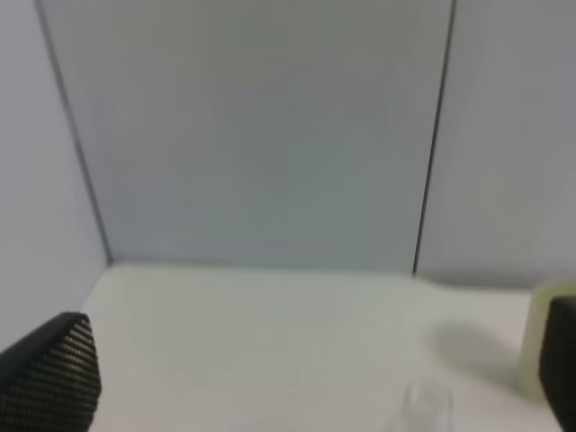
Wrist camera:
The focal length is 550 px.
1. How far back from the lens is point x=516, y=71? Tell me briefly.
Depth: 54.3 centimeters.
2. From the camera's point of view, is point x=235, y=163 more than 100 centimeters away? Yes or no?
No.
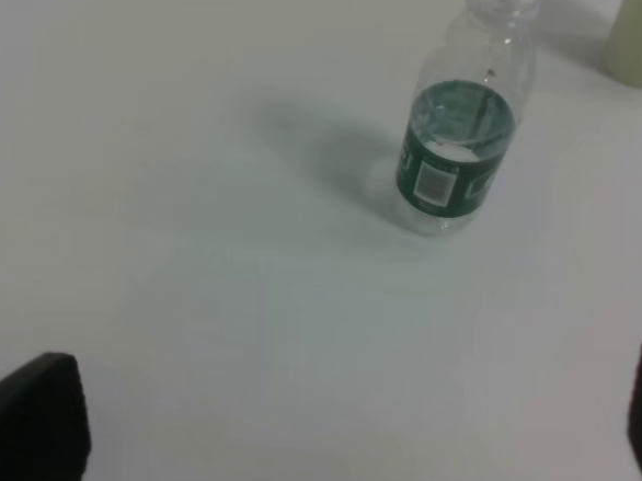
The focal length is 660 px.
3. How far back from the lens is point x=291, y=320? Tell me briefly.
Depth: 37.0 centimeters.
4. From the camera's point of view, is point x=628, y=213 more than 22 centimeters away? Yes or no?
Yes.
